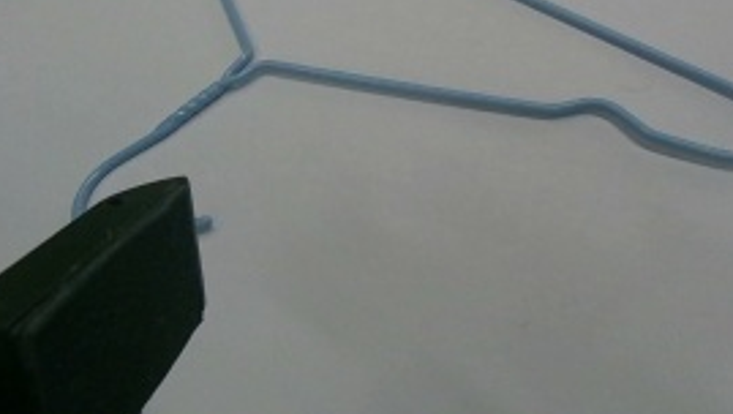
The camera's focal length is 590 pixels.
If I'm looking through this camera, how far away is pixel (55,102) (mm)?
280
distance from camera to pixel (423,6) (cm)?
26.8
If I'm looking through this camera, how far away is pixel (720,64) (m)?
0.218
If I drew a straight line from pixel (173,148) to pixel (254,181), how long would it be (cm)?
4.2
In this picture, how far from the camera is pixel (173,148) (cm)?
25.1
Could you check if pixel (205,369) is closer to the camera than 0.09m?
No.
